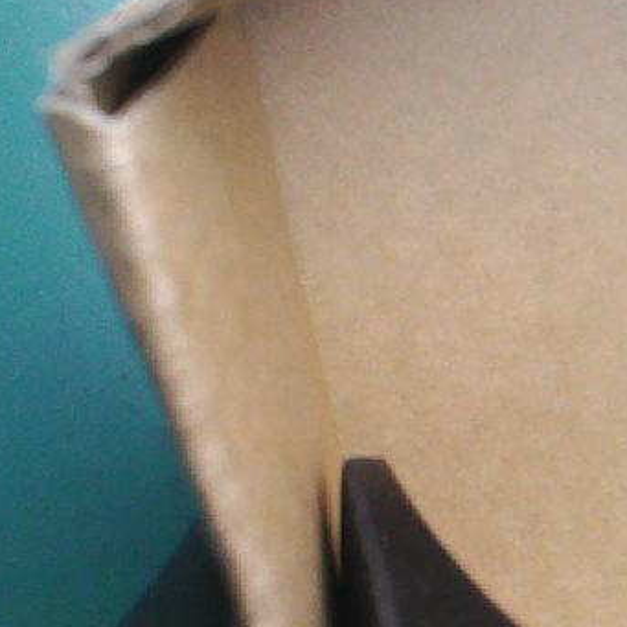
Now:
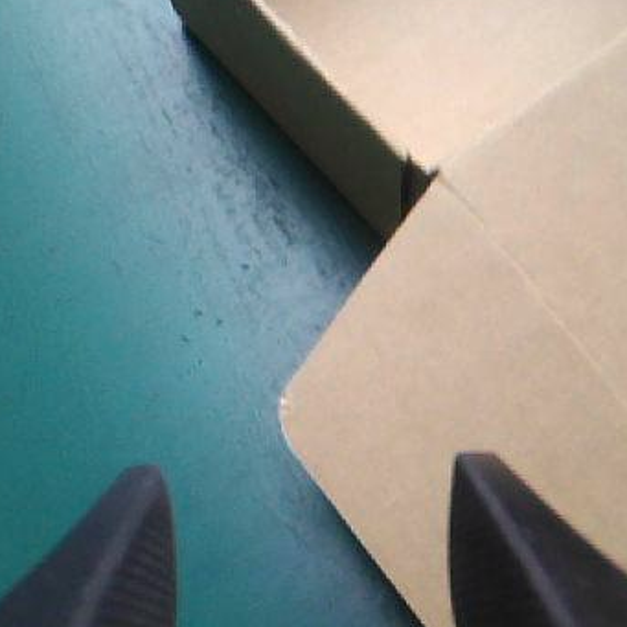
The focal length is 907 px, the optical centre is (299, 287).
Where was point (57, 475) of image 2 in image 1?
out of view
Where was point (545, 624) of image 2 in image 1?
on the gripper
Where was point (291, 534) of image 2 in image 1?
out of view
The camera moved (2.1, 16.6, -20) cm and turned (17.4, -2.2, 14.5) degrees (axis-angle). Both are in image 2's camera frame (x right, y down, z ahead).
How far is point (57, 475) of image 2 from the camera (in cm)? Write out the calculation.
Match in image 1: out of view, so can't triangulate
Depth by eye ≈ 37.9 cm
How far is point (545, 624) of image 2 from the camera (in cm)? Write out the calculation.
Match in image 1: it moves with the camera, so can't triangulate
Depth by eye ≈ 8.1 cm
